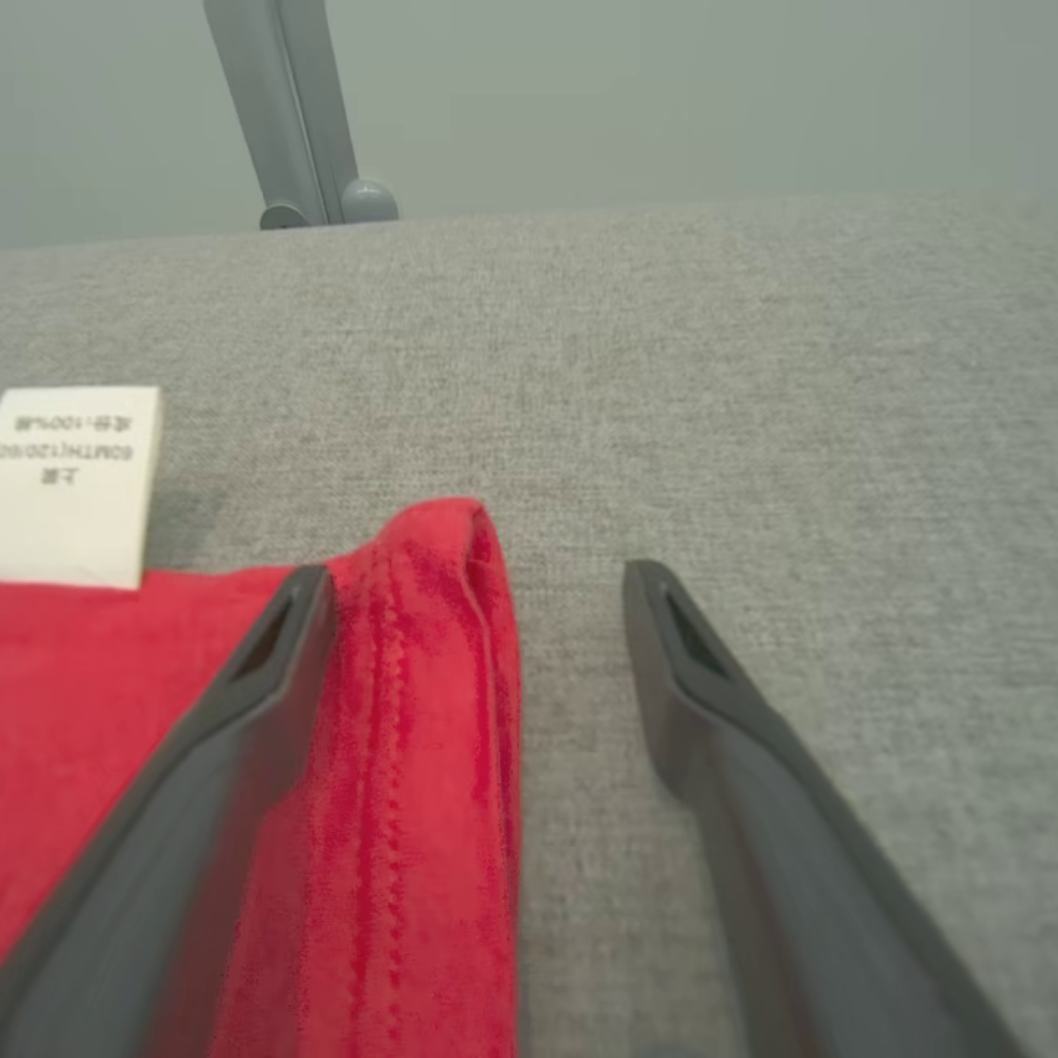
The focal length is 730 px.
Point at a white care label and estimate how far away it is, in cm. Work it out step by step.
Pixel: (62, 485)
Edges: (52, 583), (70, 386)
Size in the image = sqrt((70 - 52)^2 + (583 - 386)^2) = 198 px
True size ≈ 3.1 cm
Distance from the camera = focal length * true size / size in the image = 730 * 3.1 / 198 = 11.4 cm
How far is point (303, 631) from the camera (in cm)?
9.2
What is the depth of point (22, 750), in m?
0.10
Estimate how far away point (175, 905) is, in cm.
6.2
